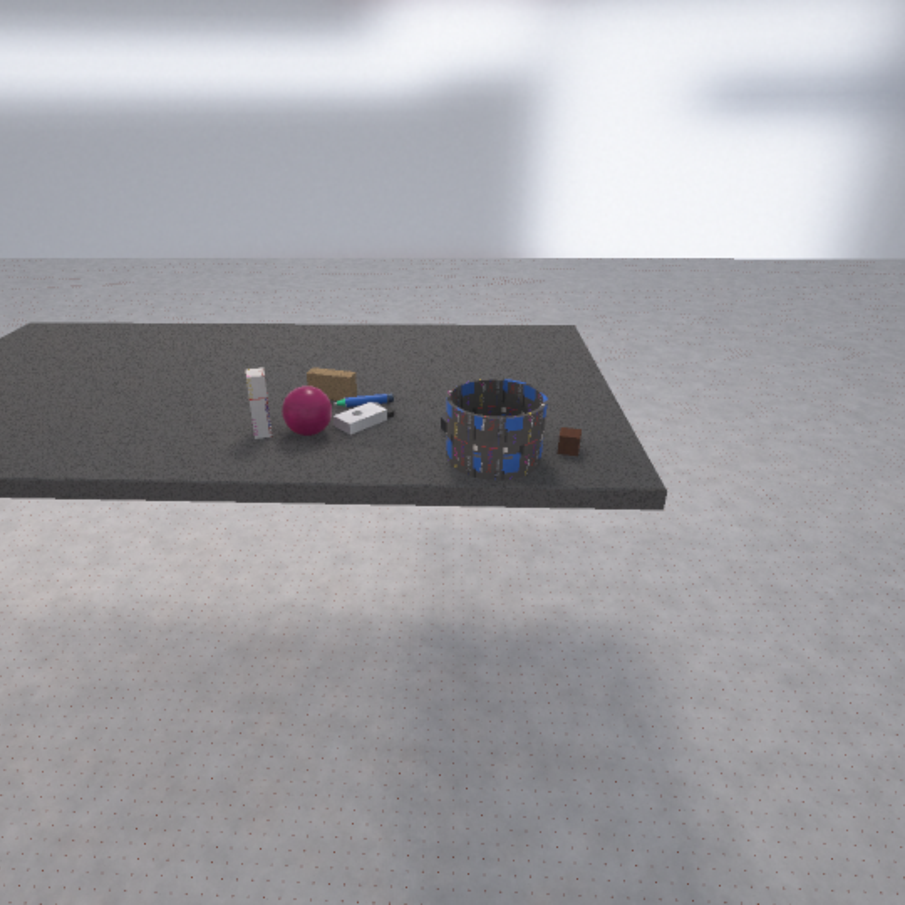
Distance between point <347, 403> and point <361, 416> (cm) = 7.0
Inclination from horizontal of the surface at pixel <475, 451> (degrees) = 89
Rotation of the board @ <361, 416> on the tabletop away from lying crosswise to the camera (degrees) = 46
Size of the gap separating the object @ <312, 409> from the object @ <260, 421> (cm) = 1.7
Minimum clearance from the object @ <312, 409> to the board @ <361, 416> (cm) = 0.8
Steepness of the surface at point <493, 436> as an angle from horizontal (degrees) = 89
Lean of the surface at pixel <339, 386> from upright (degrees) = 1
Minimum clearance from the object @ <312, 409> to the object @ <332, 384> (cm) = 7.9
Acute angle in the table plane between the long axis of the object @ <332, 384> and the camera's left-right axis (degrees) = 14
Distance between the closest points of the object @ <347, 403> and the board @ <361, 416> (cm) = 2.2
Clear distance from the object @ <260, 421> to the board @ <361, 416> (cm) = 8.6
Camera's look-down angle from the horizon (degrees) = 28
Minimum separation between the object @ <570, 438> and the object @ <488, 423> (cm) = 2.2
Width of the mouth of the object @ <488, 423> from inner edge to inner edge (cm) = 11.3
